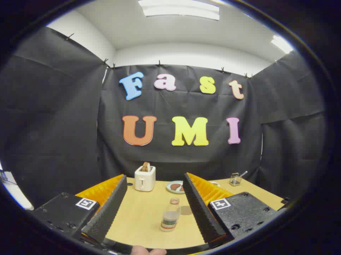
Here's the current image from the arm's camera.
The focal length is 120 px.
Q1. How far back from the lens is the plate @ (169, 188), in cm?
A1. 68.3 centimeters

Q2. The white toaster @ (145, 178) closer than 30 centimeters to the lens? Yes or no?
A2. No

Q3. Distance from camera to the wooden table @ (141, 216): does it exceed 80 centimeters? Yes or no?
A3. No

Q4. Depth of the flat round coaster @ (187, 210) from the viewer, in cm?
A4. 44.5 centimeters

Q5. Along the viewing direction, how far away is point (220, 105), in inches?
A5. 46.2 inches

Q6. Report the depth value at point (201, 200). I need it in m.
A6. 0.085 meters

